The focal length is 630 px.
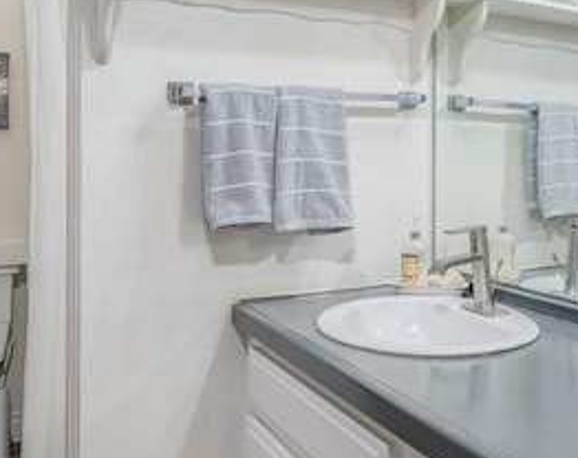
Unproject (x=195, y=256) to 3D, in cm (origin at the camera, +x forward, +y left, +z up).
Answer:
(155, 23, -6)

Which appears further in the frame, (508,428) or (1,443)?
(1,443)

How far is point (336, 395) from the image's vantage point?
45.7 inches

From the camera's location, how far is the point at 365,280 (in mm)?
1753

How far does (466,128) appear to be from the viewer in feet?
5.76

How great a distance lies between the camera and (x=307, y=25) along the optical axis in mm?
1590

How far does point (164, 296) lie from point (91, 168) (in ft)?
1.14

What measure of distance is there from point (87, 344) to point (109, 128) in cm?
49

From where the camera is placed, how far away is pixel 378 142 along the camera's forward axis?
5.69 feet

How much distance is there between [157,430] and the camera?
5.12 feet

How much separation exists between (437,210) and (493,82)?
1.28 feet

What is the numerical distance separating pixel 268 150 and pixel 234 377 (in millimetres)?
575

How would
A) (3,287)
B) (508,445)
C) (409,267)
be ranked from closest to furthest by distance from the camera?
(508,445) < (409,267) < (3,287)

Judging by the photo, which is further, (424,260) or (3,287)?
(3,287)

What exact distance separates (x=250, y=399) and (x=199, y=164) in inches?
22.7

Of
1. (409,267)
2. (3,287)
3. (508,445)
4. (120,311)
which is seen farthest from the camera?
(3,287)

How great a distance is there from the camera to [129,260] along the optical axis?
148 cm

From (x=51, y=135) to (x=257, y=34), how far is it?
2.64ft

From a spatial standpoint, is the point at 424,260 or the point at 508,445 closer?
the point at 508,445

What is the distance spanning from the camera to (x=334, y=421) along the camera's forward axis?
1.19m

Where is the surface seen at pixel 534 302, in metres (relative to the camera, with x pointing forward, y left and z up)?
(1.54, -0.59, -0.17)

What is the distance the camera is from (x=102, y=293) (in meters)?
1.46

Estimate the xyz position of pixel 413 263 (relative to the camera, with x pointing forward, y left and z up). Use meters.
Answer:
(1.75, -0.34, -0.08)
